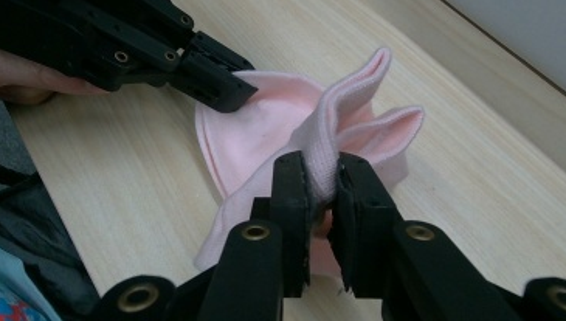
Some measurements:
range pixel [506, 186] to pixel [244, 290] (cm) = 17
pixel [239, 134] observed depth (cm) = 18
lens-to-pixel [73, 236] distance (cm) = 17
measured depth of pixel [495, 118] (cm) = 19
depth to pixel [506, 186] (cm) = 18
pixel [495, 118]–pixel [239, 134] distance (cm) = 15
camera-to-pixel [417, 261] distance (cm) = 6
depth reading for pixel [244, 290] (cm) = 5
